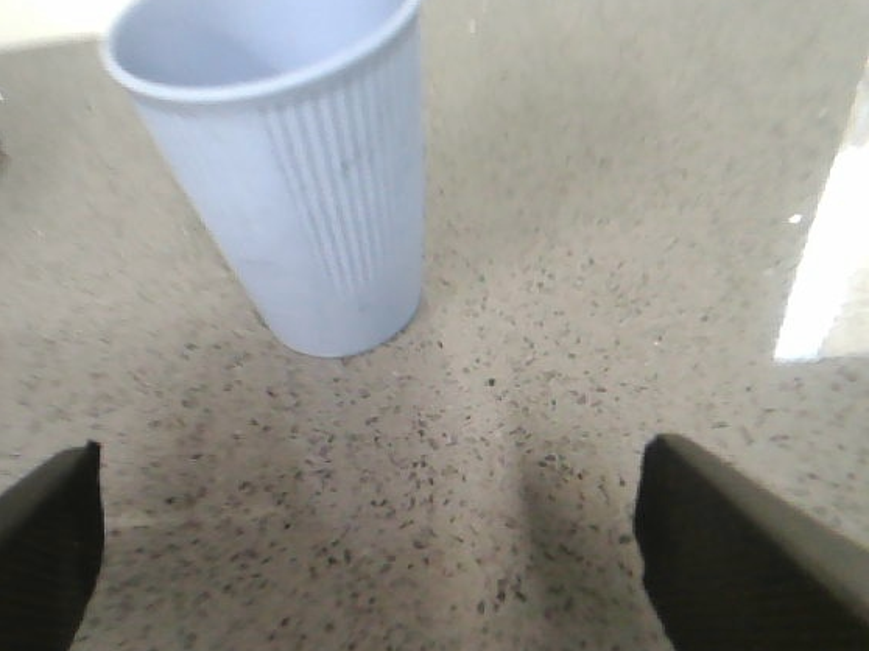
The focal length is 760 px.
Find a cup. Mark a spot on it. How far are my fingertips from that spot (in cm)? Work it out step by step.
Where the fingertips would meet: at (380, 496), depth ≈ 11.7 cm
Cup: at (265, 64), depth ≈ 23.4 cm
Ahead = object depth - fingertip depth = 23.4 - 11.7 = 11.7 cm
Right of the fingertips ≈ -3.5 cm
Down from the fingertips ≈ -10.0 cm
Distance = √(ahead² + right² + down²) = √(11.7² + (-3.5)² + (-10.0)²) = 15.8 cm
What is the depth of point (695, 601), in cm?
8.7
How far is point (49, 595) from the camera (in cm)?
8.3
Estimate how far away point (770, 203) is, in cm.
27.0
